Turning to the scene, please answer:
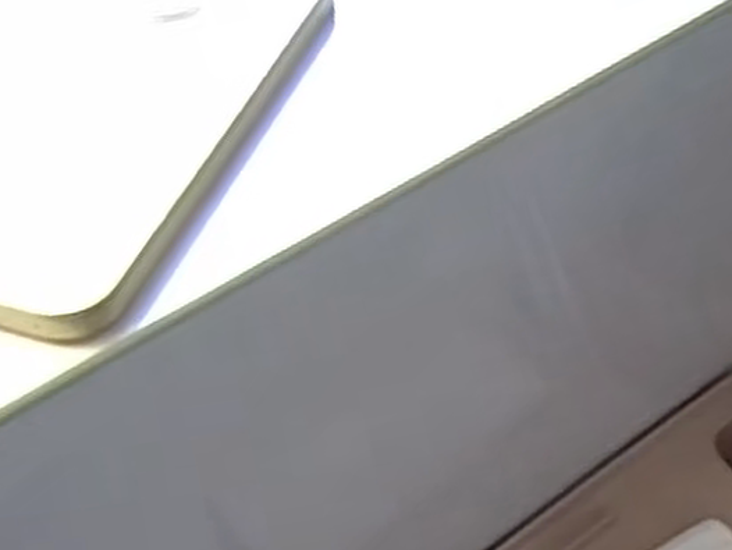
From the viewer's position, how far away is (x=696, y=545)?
454mm

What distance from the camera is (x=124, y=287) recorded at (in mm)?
251

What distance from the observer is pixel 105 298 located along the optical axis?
0.807ft

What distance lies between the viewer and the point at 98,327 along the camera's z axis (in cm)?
24.6

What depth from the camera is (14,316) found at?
242mm

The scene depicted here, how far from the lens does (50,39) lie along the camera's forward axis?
32.2cm

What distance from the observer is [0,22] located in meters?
0.322

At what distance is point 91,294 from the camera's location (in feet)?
0.810

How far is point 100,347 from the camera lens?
24.5 centimetres
